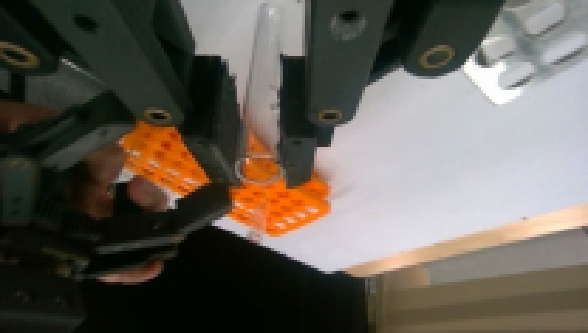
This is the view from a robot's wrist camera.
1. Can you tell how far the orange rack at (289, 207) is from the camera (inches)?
15.1
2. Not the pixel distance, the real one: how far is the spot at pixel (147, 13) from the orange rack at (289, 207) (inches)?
13.4
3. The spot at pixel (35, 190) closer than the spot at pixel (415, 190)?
yes
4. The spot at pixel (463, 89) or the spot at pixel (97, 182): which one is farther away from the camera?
spot at pixel (463, 89)
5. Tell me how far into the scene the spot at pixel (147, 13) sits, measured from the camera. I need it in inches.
2.1
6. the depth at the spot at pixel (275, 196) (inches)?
14.2
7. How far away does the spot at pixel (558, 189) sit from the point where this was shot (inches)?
14.0
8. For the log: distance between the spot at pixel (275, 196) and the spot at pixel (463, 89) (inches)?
8.8
